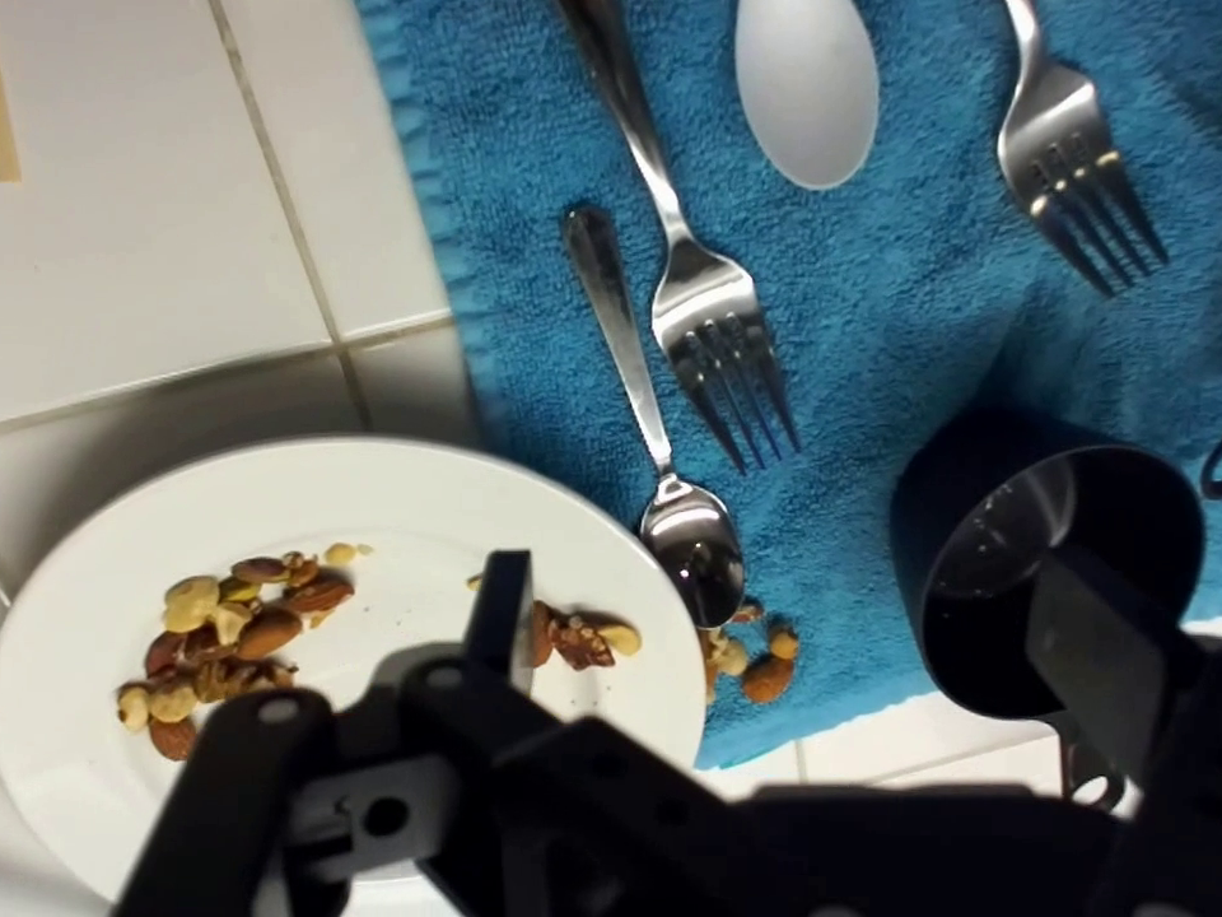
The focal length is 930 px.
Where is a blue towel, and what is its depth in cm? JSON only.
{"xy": [929, 310], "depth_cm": 27.0}
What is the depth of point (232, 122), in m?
0.221
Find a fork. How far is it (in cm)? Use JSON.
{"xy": [1059, 157], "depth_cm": 25.1}
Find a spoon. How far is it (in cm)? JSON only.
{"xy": [686, 530], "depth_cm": 29.1}
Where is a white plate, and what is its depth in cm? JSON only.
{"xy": [437, 504], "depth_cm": 25.9}
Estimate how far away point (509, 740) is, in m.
0.097
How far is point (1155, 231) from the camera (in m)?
0.255
